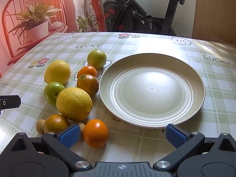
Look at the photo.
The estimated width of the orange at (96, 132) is 1.4 in.
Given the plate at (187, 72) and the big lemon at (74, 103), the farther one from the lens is the plate.
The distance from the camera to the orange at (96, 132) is 6.8 in.
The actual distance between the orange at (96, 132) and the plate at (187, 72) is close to 8.4 in.
